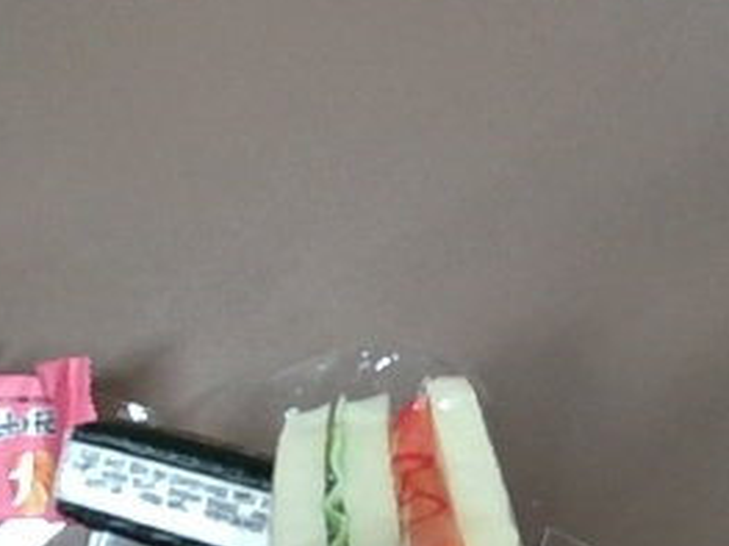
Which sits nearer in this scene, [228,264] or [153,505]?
[153,505]

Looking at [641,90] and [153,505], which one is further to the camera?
[641,90]

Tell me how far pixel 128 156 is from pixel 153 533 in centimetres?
19.6

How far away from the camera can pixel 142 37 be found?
431 millimetres

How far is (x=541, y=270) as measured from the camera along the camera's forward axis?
418 mm

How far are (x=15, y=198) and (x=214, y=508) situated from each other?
0.665ft

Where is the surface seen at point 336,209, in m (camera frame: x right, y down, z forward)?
(-0.011, -0.024, 0.422)

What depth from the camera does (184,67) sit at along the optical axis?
430 mm

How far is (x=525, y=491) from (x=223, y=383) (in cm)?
12.4

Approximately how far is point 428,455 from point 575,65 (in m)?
0.235

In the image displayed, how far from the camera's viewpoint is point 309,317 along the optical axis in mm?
416

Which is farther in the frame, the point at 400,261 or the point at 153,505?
the point at 400,261

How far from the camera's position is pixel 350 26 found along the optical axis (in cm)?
43.2

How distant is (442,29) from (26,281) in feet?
0.619

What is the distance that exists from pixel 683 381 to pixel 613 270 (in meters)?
0.051

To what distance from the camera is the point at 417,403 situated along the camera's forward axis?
0.831 feet

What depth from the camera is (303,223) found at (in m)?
0.421

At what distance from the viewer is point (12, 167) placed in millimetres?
425

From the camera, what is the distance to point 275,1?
0.433 m

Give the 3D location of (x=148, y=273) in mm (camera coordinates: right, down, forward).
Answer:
(-84, 1, 418)

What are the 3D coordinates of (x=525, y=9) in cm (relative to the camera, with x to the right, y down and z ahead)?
(6.2, -10.1, 43.2)
